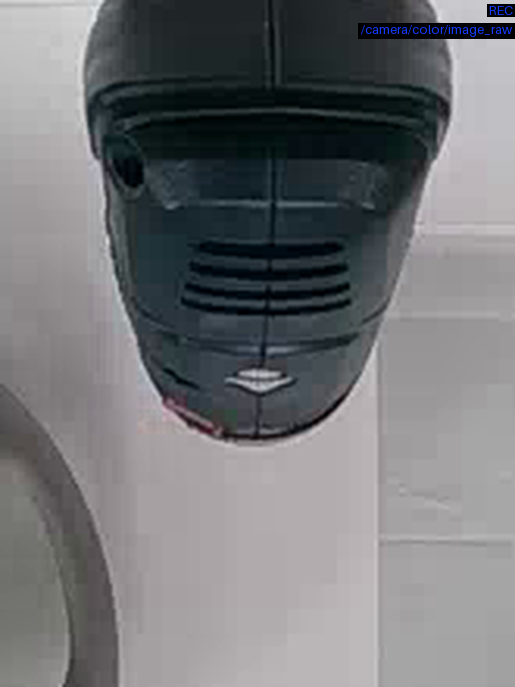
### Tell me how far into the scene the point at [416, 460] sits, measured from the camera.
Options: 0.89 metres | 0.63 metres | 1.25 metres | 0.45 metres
0.89 metres

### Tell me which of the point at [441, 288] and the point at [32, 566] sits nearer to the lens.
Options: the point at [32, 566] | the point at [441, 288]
the point at [32, 566]

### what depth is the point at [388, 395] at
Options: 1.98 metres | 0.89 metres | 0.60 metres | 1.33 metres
0.89 metres

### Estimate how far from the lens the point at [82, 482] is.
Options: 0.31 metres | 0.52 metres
0.31 metres

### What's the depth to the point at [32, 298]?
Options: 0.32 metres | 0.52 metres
0.32 metres

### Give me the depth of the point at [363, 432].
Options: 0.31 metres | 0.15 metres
0.31 metres

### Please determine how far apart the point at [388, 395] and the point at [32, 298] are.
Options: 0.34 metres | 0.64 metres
0.64 metres

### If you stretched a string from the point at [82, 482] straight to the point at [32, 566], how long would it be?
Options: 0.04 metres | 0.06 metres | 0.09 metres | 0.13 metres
0.04 metres

